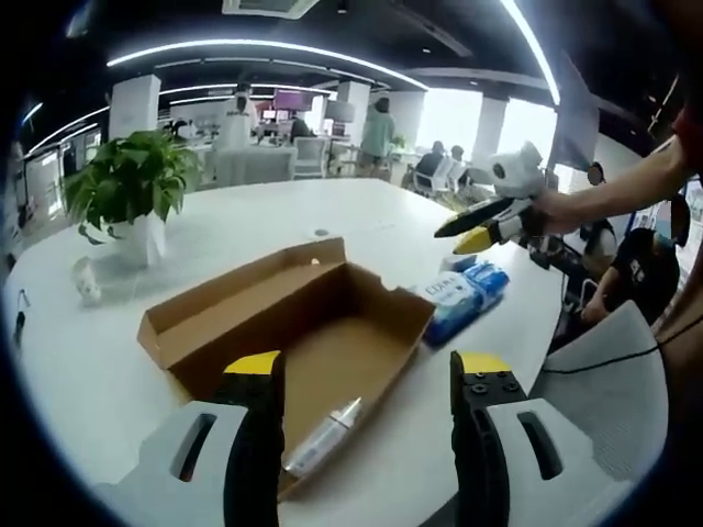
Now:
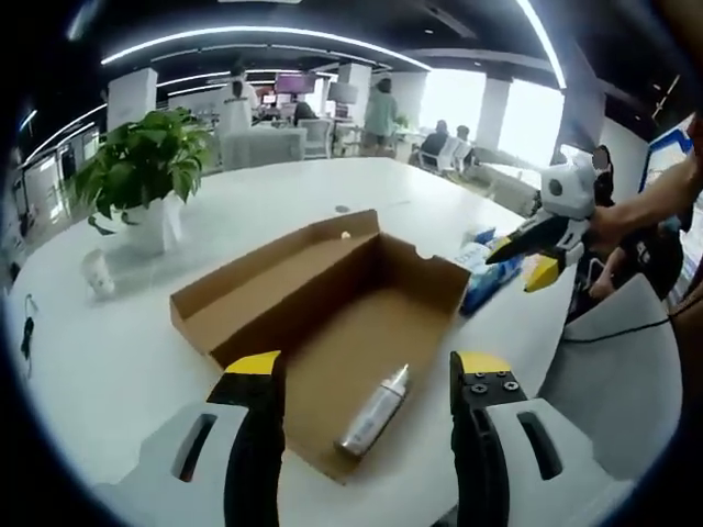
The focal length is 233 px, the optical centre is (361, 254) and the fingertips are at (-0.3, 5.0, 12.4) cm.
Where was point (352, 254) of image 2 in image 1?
[314, 282]
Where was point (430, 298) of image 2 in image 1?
[394, 329]
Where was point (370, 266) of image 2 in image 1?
[337, 294]
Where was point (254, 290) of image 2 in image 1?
[224, 311]
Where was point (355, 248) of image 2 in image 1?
[318, 277]
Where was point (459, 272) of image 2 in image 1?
[423, 305]
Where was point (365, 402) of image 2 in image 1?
[312, 431]
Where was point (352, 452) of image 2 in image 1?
[295, 476]
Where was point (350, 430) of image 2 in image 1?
[294, 456]
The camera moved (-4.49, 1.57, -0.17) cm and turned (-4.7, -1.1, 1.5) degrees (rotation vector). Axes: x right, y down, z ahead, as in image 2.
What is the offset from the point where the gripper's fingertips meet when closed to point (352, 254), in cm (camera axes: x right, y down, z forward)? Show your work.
In image 1: (314, 282)
Lens distortion: small
With the camera's turn undone = (314, 282) rotated by (4.7, 1.1, -1.5) degrees = (319, 264)
Shift in x = 319 - 352 = -33 px
Pixels from centre = 319 - 361 = -42 px
Depth = (focal length × move right - pixels from centre × move ahead) / shift = (233 × (-4.49) - (-42) × (-0.17)) / (-33) = (-1046.17 - 7.14) / (-33) = -1053.31 / (-33) = 31.9 cm
Right of the camera = (x - centre x) × depth / focal length = (352 - 361) × 31.9 / 233 = -1.2 cm
Down from the camera = (y - centre y) × depth / focal length = (254 - 254) × 31.9 / 233 = 0.0 cm
Offset = (right, down, depth) - fingertips = (-1.2, 0.0, 31.9) - (-0.3, 5.0, 12.4) = (-0.9, -5.0, 19.5) cm
Would the fingertips close on that exact spot? no
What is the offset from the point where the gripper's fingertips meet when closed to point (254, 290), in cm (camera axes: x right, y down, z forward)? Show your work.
In image 1: (224, 311)
Lens distortion: too large to triangulate
Depth by eye ≈ 31.6 cm
Right of the camera ≈ -15.9 cm
Down from the camera ≈ 5.3 cm
Offset = (right, down, depth) - fingertips = (-15.9, 5.3, 31.6) - (-0.3, 5.0, 12.4) = (-15.6, 0.3, 19.2) cm
Would the fingertips close on that exact spot? no
